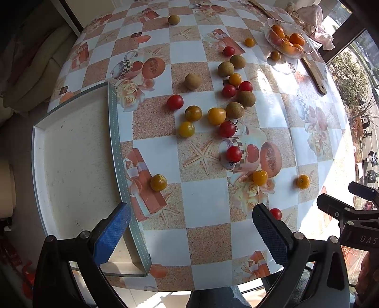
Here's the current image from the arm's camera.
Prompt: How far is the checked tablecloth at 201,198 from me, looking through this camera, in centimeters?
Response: About 19.4 centimetres.

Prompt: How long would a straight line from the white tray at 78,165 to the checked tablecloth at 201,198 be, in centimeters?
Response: About 20.4 centimetres.

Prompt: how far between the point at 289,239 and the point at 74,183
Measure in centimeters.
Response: About 28.1 centimetres.

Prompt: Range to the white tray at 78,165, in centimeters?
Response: About 18.9 centimetres.

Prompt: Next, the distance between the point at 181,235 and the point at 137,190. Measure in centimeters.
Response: About 9.0 centimetres.

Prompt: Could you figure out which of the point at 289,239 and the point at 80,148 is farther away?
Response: The point at 80,148.

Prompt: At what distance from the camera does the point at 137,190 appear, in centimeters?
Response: About 19.4 centimetres.

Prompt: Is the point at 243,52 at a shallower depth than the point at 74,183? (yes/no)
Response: No.

